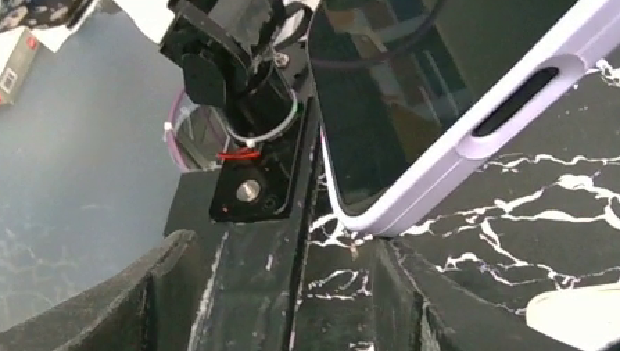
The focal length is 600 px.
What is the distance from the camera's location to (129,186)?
554 millimetres

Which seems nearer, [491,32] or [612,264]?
[491,32]

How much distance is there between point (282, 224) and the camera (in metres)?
0.461

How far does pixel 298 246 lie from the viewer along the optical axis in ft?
1.458

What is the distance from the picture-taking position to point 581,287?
34.0 cm

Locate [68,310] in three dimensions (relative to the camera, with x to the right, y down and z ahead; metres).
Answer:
(-0.038, 0.021, 0.094)

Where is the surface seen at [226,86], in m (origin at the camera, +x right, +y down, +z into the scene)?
(-0.061, -0.065, 0.444)

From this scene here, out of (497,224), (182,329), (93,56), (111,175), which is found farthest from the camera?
(93,56)

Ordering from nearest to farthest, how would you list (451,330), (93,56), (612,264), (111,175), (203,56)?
(451,330)
(612,264)
(203,56)
(111,175)
(93,56)

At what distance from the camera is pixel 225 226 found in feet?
1.574

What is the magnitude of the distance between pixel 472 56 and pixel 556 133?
34.2 cm

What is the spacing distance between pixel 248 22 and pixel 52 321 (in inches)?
14.14

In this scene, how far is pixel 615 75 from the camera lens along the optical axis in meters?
0.427

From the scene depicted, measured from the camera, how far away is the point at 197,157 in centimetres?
54.2

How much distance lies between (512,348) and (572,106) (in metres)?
0.392

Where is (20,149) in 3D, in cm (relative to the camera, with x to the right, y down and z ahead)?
(-32.1, -2.9, 66.4)

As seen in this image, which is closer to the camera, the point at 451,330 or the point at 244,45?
the point at 451,330

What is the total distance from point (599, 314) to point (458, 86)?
0.278m

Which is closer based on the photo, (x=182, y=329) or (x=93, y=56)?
(x=182, y=329)

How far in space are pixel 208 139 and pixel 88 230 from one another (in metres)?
0.135

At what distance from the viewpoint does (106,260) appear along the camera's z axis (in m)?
0.508

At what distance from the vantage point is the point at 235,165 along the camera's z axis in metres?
0.511

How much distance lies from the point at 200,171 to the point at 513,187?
264 millimetres
